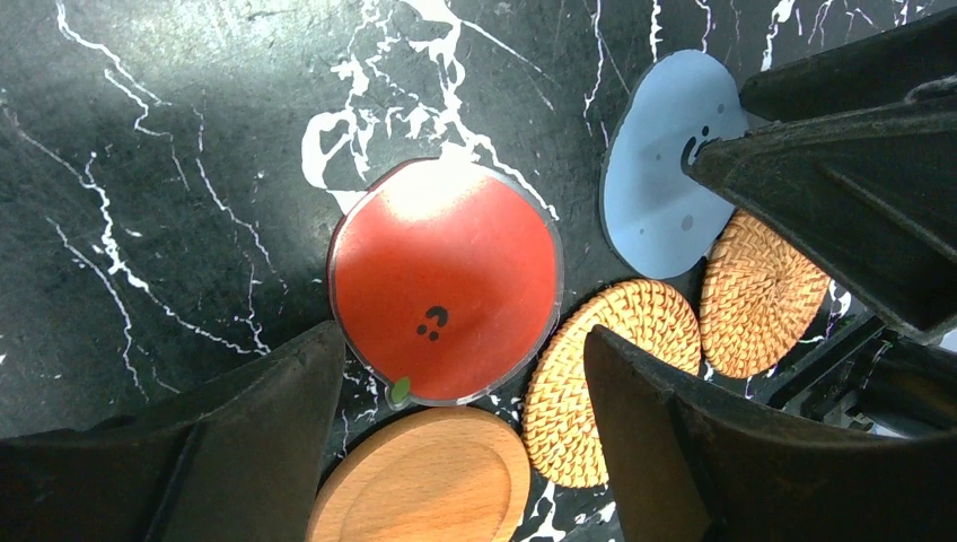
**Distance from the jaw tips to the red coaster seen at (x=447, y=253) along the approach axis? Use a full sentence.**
Looking down the gripper's axis, the fingertips are behind the red coaster seen at (x=447, y=253) by 2.6 cm.

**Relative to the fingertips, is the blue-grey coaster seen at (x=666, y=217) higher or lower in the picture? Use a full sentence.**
The blue-grey coaster seen at (x=666, y=217) is higher in the picture.

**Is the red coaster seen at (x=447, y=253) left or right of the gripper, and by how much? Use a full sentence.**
Laterally, the red coaster seen at (x=447, y=253) lies away from the gripper tips by 0.5 cm to the left.

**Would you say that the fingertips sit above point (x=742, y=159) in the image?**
No.

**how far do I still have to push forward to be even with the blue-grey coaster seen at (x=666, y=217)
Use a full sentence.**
Depth-wise, along the approach, the blue-grey coaster seen at (x=666, y=217) lies in front of the fingers by 6.4 cm.

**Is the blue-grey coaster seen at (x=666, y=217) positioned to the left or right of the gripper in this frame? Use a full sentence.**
Aligning the TCP with the blue-grey coaster seen at (x=666, y=217) requires a shift to the right.

